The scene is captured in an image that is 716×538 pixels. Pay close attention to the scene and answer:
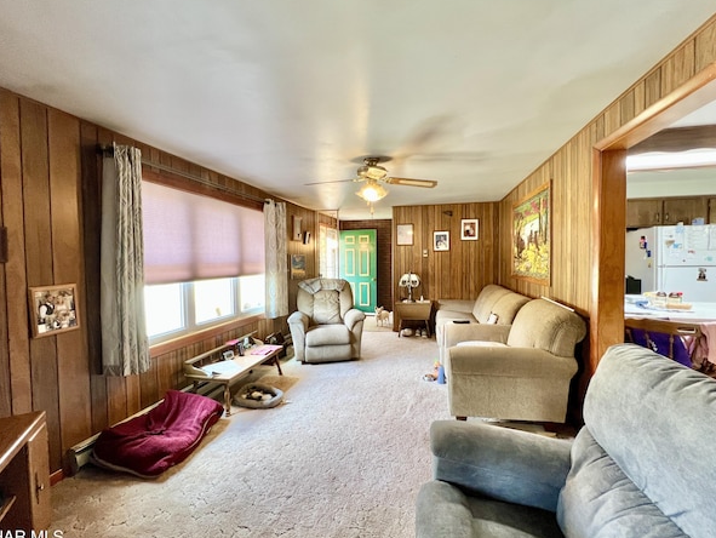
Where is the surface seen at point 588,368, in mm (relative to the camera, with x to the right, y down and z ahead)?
(1718, 747, 2380)

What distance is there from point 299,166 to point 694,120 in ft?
10.4

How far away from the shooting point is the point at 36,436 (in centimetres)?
154

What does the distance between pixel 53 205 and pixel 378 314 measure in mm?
5067

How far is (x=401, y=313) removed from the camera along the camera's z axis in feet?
18.3

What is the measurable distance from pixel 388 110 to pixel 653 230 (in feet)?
12.9

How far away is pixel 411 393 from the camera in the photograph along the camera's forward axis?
3.17 metres

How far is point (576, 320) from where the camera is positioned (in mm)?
2332

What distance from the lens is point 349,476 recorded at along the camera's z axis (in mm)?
1968

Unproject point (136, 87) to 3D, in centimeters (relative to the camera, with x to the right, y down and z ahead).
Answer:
(-119, -97, 181)

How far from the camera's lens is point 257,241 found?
4.25 metres

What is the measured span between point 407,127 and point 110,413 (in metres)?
2.95

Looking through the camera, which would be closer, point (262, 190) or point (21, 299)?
point (21, 299)

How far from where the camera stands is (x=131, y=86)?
1.80 m

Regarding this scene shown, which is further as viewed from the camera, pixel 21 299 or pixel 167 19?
pixel 21 299

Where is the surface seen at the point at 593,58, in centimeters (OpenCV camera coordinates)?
(113, -100, 155)

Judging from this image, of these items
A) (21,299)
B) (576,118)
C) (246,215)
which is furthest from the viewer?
(246,215)

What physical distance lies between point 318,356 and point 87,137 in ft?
9.90

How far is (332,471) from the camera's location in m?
2.02

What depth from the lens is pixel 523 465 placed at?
120 cm

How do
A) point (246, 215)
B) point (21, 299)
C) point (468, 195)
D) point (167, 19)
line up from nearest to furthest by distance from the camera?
point (167, 19)
point (21, 299)
point (246, 215)
point (468, 195)

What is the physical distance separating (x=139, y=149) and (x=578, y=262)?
11.6 feet

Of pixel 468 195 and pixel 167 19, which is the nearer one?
pixel 167 19
